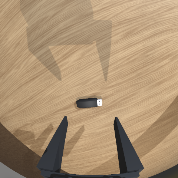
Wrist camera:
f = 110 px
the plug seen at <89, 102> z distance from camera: 20 cm
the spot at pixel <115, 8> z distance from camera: 13 cm
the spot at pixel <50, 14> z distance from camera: 14 cm
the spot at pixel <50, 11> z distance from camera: 14 cm
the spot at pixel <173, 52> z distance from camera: 16 cm
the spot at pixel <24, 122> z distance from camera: 25 cm
